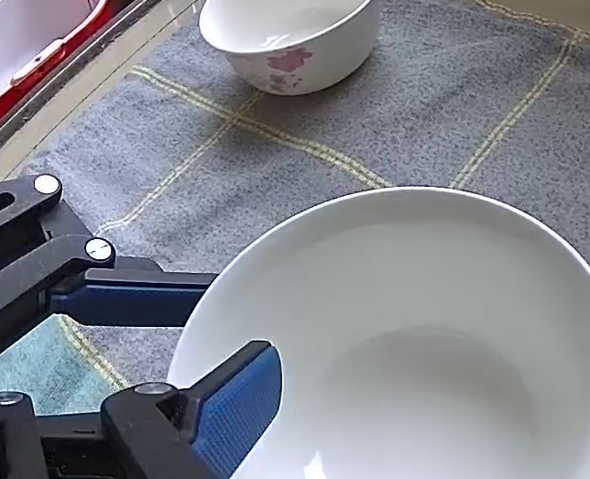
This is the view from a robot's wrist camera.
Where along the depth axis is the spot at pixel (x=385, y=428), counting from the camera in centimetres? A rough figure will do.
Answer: 15 cm
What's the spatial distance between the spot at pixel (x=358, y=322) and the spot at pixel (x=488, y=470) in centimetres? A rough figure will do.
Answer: 5 cm
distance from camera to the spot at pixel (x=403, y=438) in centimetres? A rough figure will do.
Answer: 15 cm
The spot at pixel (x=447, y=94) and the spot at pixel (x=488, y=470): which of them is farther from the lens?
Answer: The spot at pixel (x=447, y=94)
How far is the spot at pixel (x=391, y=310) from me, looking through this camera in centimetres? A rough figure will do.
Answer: 16 cm
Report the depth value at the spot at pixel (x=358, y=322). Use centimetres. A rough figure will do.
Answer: 16 cm
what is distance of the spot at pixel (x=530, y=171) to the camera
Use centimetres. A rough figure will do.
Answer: 31 cm
